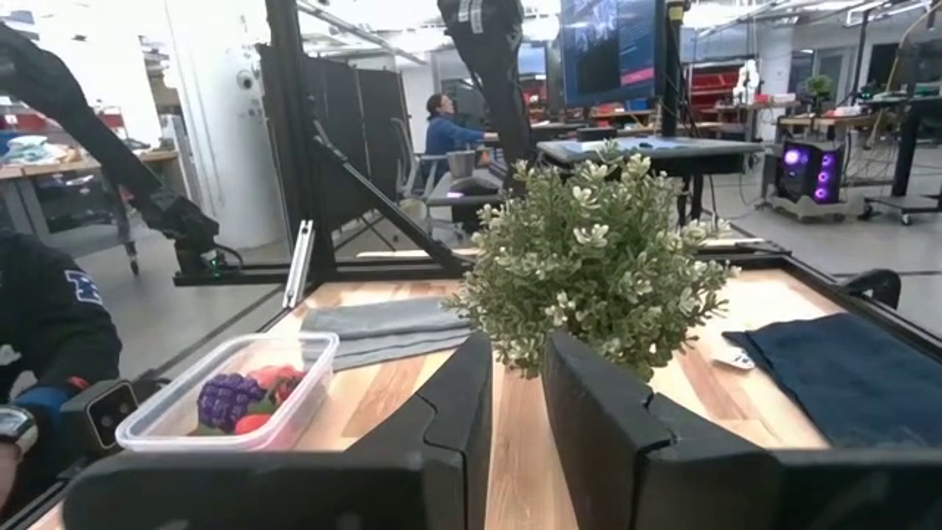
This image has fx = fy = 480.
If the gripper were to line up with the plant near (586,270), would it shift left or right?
right
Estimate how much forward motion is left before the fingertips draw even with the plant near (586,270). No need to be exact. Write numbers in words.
one hundred seventy-eight millimetres
